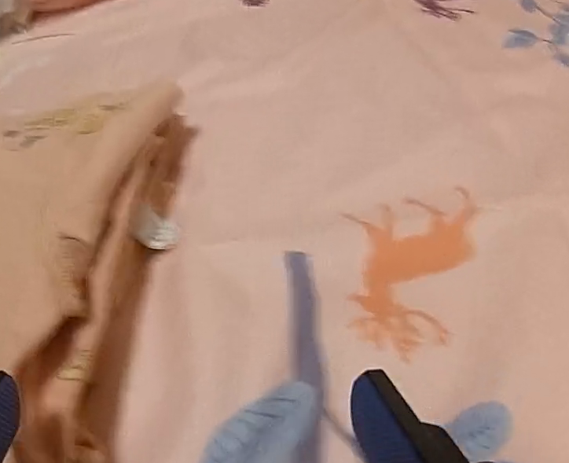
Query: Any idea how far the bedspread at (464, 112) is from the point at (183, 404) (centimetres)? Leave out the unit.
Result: 20.5
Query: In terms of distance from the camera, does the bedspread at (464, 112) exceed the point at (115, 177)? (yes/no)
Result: yes
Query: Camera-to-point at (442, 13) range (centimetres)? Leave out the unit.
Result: 36.3
